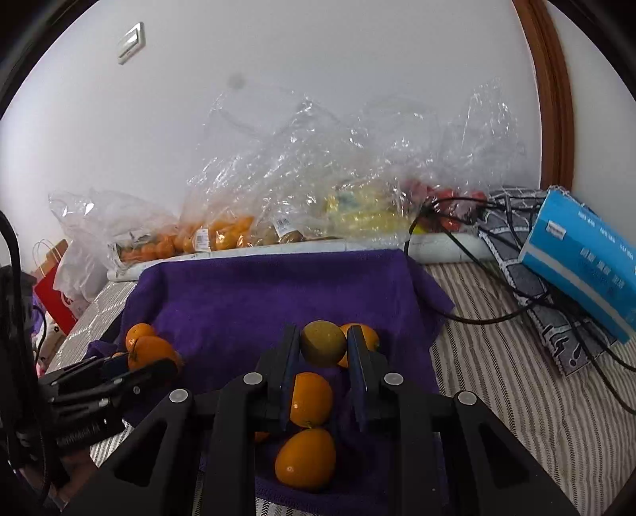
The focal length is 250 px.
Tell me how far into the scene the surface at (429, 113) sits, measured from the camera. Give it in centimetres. 30.6 cm
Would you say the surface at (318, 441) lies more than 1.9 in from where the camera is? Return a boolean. true
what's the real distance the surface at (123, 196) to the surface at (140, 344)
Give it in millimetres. 324 mm
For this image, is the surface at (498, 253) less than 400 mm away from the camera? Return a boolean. true
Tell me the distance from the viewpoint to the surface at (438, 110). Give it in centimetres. 29.9 cm
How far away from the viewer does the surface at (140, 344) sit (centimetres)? 13.9 cm
